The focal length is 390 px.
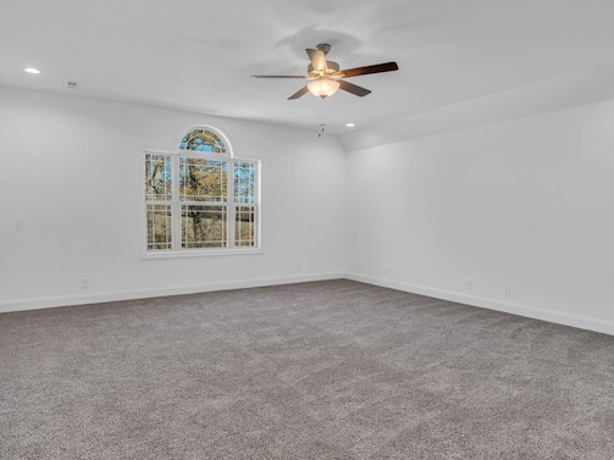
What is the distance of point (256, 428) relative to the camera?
2.18m

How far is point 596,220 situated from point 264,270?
436 cm

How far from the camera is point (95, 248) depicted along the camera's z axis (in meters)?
4.88

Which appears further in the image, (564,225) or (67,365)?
(564,225)

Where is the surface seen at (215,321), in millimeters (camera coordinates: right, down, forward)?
(-1027, 1018, 4276)

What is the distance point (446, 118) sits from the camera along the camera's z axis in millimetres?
5286

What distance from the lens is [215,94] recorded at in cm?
458

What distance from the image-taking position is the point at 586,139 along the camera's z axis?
4.26m

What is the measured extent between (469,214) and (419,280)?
1262 millimetres

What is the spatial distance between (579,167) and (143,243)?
5.34m

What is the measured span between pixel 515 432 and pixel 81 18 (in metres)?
3.93

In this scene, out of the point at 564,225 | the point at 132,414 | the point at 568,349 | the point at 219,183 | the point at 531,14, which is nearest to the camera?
the point at 132,414

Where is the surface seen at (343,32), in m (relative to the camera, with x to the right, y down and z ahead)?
(0.28, -1.55, 3.01)

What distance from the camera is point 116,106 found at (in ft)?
16.2

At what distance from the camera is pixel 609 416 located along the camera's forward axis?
2.46 metres

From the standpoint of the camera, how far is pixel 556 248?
14.8 ft

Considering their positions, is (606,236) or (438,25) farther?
(606,236)

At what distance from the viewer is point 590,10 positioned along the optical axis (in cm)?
271

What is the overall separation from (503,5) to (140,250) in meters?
4.78

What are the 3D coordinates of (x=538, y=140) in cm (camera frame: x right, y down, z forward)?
(269, -104, 463)

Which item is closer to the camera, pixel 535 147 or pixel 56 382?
pixel 56 382

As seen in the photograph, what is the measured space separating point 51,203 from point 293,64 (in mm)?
3400

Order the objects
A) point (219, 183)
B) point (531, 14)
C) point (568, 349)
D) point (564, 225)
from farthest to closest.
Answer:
point (219, 183) > point (564, 225) > point (568, 349) > point (531, 14)
